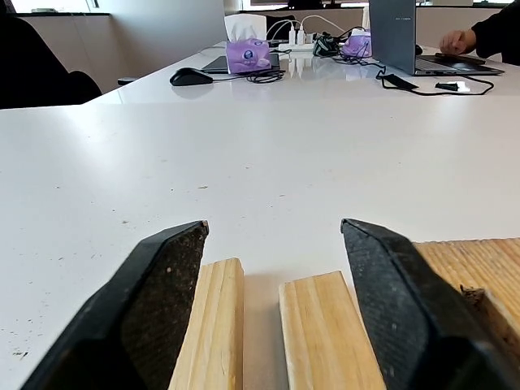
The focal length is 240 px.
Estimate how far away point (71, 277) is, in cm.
17.0
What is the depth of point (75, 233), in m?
0.206
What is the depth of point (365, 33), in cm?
79.0
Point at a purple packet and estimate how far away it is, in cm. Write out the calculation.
Pixel: (248, 56)
Opposite edges: (226, 59), (269, 52)
Apparent span = √((269 - 226)² + (59 - 52)²) = 44 px
Physical span ≈ 11.3 cm
Depth = focal length · physical span / apparent span = 240 · 11.3 / 44 = 61.6 cm
